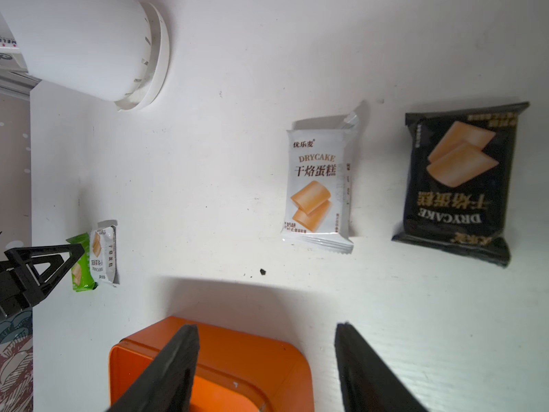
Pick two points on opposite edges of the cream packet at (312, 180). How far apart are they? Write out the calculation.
Real span ≈ 4.4 cm
Endpoints: (288, 179), (350, 182)
Span in the image = √((350 - 288)² + (182 - 179)²) = 62 px
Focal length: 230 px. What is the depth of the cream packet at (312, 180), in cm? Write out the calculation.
Distance = focal length · real span / span in the image = 230 · 4.4 / 62 = 16.3 cm
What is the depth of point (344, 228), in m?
0.160
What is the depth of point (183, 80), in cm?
25.7
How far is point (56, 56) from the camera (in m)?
0.198
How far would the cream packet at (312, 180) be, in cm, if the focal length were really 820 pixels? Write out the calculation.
Distance = focal length · real span / span in the image = 820 · 4.4 / 62 = 58.2 cm
